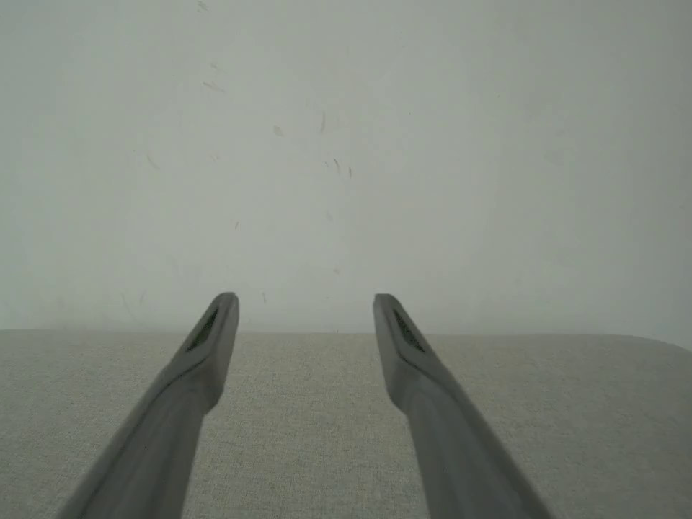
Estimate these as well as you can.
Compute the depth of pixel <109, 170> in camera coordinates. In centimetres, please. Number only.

50.6

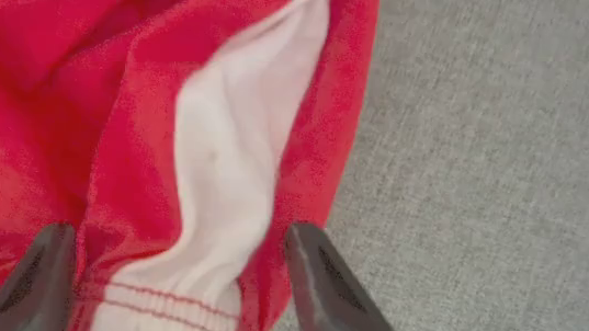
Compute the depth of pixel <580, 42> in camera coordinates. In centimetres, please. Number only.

18.0

